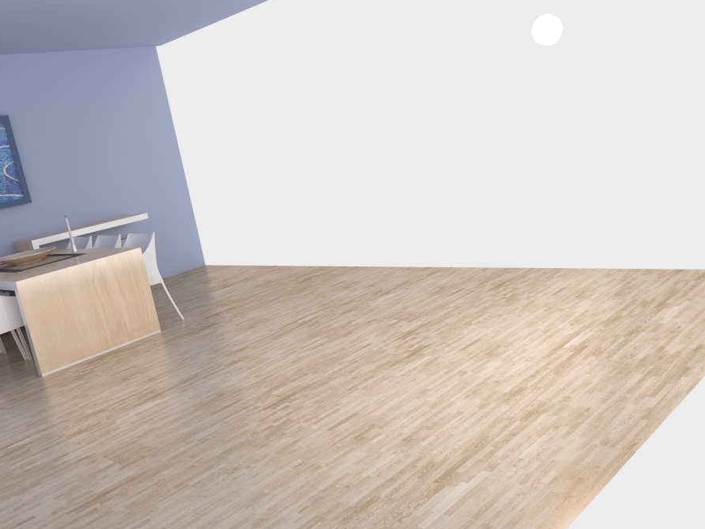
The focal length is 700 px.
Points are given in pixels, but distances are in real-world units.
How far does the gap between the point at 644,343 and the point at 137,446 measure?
8.56ft

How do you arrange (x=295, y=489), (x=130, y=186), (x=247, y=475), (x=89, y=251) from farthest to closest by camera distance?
(x=130, y=186) → (x=89, y=251) → (x=247, y=475) → (x=295, y=489)

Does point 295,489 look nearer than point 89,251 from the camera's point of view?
Yes

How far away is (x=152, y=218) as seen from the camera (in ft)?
27.0

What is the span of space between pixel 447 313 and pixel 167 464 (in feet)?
7.36

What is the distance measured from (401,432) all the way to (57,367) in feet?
10.3

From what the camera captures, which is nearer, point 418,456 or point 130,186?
point 418,456

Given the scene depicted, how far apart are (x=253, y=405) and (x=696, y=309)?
2.52 meters

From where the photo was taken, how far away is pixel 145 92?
26.8 feet

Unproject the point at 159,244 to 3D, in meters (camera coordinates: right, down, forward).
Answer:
(-2.31, -0.24, 8.31)

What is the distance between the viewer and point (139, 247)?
5.57 metres

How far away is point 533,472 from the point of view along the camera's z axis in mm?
2551

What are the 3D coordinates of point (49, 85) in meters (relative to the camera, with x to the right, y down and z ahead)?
(-3.22, -1.91, 7.37)

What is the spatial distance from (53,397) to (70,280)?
1022 mm

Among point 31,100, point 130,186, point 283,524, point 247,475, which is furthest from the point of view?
point 130,186

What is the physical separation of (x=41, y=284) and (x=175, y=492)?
2728 millimetres

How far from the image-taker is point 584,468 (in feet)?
8.27

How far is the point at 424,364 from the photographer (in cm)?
386

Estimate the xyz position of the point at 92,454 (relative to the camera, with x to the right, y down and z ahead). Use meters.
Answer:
(-1.30, 0.95, 3.45)

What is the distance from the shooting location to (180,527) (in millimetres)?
2615

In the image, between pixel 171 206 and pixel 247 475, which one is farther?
pixel 171 206

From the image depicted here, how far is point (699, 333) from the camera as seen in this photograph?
358 centimetres

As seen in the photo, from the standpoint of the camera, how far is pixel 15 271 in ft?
18.0
